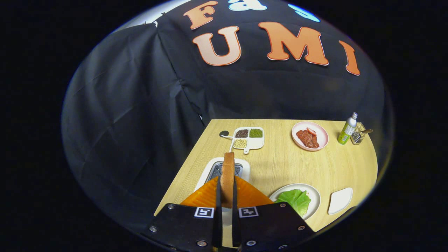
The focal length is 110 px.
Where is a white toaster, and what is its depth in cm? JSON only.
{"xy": [245, 166], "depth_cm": 26.3}
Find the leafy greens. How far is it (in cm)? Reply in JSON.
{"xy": [295, 200], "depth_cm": 25.0}
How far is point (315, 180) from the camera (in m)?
0.29
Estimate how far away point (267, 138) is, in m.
0.55
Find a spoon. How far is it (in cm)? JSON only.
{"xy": [226, 135], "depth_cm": 61.3}
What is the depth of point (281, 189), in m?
0.30
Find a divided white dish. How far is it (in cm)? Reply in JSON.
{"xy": [257, 143], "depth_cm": 50.8}
